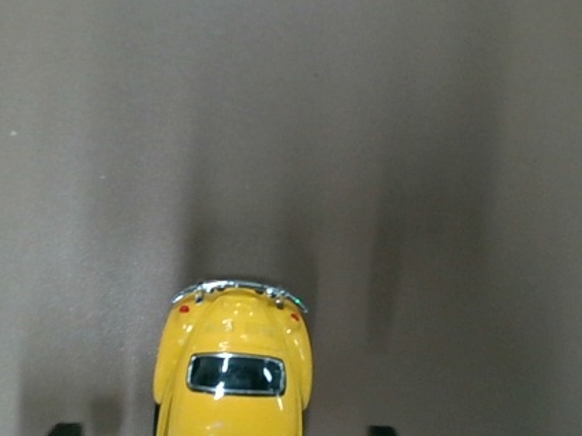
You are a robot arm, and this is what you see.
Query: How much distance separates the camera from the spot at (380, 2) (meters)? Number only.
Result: 0.182
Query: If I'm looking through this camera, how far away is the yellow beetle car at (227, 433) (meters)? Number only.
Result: 0.132
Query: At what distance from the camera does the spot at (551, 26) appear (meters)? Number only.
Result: 0.190
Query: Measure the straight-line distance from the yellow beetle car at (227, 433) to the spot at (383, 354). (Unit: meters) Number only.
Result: 0.065
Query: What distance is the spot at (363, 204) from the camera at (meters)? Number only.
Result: 0.178
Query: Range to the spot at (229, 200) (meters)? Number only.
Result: 0.172
